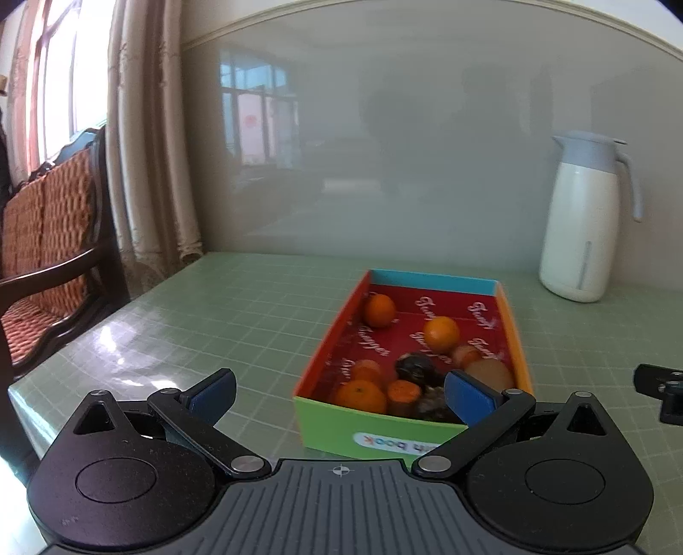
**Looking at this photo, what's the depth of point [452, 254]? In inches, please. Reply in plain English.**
Close to 22.1 inches.

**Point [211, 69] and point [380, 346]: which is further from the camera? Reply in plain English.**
The farther one is point [211, 69].

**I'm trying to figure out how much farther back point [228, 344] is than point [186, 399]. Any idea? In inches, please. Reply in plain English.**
Depth difference is 10.3 inches.

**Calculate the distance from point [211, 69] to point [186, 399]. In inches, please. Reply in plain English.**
Approximately 29.3 inches.

